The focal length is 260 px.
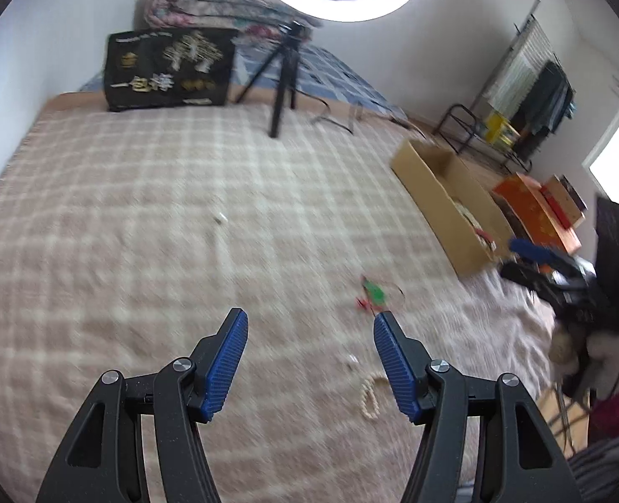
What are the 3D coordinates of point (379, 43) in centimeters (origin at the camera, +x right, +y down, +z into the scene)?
(47.7, -141.4, 128.9)

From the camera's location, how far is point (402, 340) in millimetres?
91

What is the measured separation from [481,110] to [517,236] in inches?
46.81

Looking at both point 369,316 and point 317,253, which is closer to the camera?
point 369,316

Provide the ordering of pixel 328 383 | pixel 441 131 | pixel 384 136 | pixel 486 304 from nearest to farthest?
1. pixel 328 383
2. pixel 486 304
3. pixel 384 136
4. pixel 441 131

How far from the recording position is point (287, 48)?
12.58 inches

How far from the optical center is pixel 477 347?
0.273m

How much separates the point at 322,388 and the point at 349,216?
20.9 cm

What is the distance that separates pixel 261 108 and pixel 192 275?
0.366 meters

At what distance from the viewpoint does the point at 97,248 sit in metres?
0.187

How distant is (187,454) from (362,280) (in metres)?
0.249

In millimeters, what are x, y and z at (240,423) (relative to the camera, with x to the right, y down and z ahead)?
(-52, 131, 160)

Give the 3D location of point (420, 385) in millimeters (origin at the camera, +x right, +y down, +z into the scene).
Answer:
(35, 42, 69)

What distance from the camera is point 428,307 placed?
28.4 centimetres

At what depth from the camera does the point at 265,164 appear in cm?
33.3

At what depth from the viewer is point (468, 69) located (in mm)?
1478

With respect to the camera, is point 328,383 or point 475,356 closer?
point 328,383

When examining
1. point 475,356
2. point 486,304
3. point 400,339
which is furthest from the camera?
point 486,304

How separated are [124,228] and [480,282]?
0.485 meters

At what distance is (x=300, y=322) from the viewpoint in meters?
0.225

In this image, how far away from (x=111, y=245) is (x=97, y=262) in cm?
2.2

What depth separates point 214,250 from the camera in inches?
9.31
